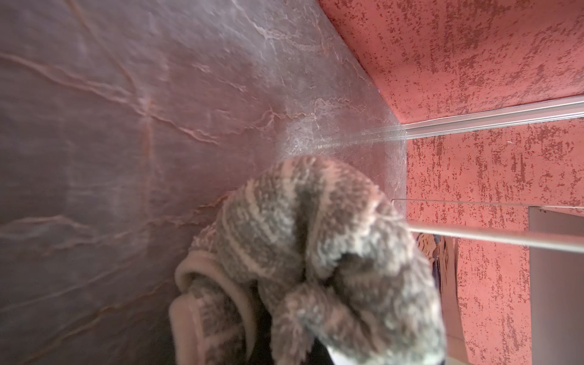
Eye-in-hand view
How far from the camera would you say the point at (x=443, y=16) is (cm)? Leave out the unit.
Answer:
22.8
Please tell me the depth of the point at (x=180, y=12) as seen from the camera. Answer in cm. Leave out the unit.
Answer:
8.5
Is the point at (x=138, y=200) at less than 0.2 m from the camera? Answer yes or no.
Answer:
Yes
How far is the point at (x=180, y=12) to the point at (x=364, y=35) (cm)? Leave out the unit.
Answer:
24.7
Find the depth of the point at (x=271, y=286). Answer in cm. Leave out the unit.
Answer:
7.1
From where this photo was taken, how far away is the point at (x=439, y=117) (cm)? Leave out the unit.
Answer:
50.9
